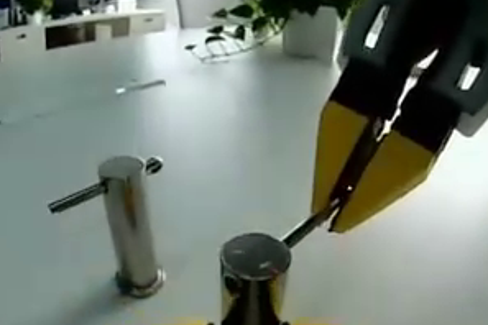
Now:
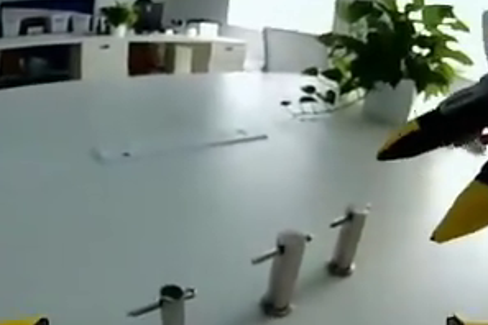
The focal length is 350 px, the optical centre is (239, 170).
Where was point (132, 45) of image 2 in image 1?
[48, 30]
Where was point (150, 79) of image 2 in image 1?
[55, 51]
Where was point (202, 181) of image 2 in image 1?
[76, 135]
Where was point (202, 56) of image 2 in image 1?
[121, 31]
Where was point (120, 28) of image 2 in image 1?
[36, 16]
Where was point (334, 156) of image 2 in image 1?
[244, 91]
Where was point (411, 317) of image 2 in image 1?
[358, 273]
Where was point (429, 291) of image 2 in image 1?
[380, 231]
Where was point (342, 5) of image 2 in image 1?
out of view
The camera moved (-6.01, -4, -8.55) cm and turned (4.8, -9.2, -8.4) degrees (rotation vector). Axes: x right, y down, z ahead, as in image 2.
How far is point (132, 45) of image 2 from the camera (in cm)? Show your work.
In image 1: (48, 30)
Lens distortion: too large to triangulate
Depth by eye ~ 349.9 cm
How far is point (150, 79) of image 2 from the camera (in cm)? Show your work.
In image 1: (55, 51)
Lens distortion: too large to triangulate
Depth by eye ~ 101.5 cm
